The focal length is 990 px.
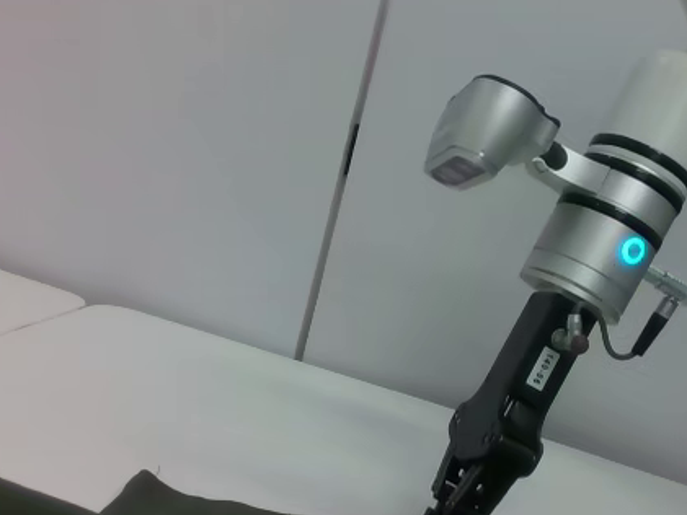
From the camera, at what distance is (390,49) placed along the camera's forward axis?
755 millimetres

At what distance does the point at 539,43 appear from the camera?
728 millimetres

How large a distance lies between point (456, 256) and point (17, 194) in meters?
0.375

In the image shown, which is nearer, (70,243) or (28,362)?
(28,362)

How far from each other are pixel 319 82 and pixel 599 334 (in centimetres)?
29.0

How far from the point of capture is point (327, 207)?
78.6 centimetres

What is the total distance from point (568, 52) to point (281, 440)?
1.136 feet

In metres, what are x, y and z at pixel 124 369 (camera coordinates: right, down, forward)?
(-0.151, 0.078, 0.695)

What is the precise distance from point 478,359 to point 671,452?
0.530ft

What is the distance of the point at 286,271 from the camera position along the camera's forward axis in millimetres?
802

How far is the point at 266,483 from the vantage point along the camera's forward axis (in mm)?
567

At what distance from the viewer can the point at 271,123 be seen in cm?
78.8

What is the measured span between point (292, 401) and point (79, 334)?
16.8 cm

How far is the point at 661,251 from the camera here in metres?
0.731

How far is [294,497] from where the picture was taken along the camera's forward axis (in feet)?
1.830

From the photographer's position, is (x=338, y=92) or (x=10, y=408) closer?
(x=10, y=408)

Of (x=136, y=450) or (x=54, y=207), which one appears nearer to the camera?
(x=136, y=450)

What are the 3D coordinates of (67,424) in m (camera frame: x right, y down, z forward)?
(-0.160, 0.098, 0.586)

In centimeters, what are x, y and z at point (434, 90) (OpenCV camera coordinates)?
(6.9, -12.6, 75.1)

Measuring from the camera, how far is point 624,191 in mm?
474

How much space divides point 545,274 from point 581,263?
0.061ft
